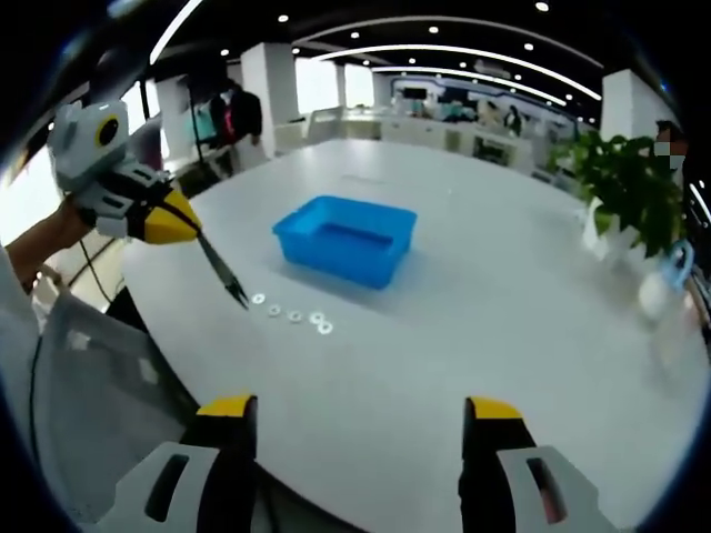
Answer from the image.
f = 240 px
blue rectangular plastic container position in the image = column 333, row 264
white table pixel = column 478, row 322
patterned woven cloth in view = No
